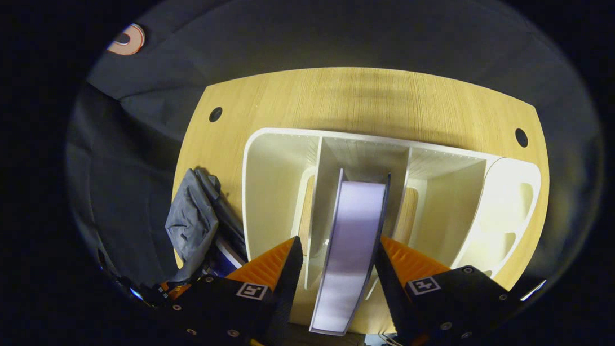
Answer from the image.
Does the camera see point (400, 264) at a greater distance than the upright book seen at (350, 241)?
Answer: nope
